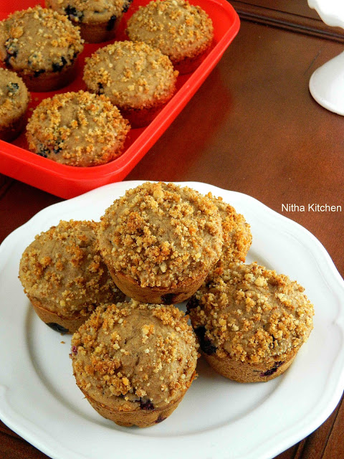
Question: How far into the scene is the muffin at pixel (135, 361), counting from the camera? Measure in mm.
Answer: It's about 412 millimetres away.

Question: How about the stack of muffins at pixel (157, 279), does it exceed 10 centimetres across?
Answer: yes

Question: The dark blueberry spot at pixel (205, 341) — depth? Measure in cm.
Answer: It's roughly 44.2 centimetres from the lens.

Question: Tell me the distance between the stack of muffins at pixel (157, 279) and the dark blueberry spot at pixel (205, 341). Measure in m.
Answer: approx 0.053 metres

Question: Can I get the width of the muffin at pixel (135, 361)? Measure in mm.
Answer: Around 69 millimetres across.

